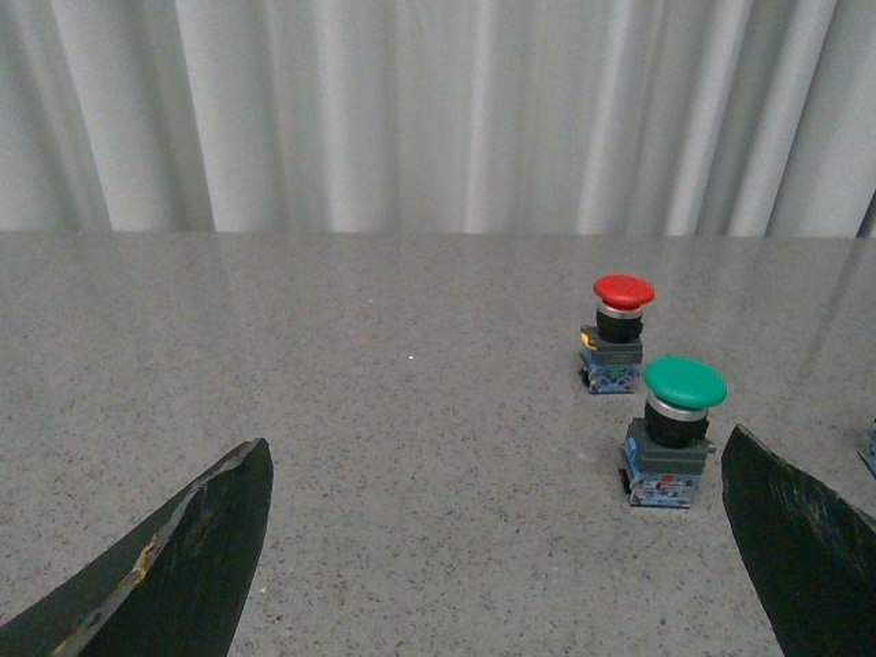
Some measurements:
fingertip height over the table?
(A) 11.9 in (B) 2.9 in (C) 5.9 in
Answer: C
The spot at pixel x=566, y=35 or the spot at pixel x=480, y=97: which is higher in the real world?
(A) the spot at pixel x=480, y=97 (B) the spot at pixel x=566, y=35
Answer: B
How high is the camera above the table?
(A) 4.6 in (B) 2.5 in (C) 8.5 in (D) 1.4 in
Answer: C
